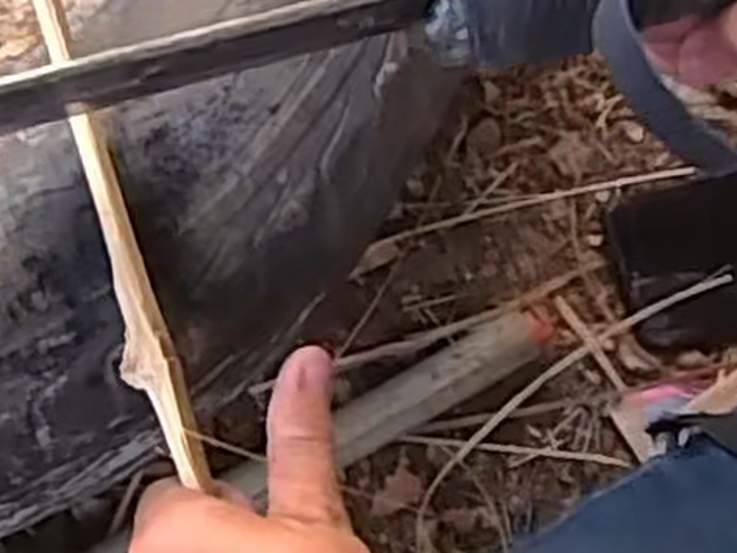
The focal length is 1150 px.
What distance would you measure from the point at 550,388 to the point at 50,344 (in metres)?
0.29

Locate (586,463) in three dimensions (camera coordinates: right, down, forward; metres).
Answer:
(0.099, 0.086, 0.540)

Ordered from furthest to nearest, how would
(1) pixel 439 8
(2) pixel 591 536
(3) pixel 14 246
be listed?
(2) pixel 591 536 > (3) pixel 14 246 > (1) pixel 439 8

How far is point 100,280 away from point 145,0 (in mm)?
91

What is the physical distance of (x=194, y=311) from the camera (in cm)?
34.5

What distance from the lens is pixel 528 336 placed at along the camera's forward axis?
531 millimetres

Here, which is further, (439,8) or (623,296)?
(623,296)

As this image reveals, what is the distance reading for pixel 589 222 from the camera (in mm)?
577

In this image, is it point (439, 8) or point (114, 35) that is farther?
point (114, 35)

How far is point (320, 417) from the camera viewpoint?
312 mm

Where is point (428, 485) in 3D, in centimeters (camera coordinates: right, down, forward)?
(2.7, 9.5, 52.7)

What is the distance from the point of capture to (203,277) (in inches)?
13.55

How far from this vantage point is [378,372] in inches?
21.17

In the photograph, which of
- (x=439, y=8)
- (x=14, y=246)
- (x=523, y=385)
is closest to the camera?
(x=439, y=8)

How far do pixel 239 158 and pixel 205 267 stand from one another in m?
0.03

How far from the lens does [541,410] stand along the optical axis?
540 millimetres

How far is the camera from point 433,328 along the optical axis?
54.5 cm

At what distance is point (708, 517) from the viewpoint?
16.32 inches

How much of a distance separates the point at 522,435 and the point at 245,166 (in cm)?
24.5

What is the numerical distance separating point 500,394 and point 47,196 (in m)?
0.27

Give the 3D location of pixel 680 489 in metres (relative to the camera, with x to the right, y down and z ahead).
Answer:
(0.111, 0.077, 0.428)

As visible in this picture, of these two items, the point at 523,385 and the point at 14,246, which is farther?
the point at 523,385

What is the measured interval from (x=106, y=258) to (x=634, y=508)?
21.3cm
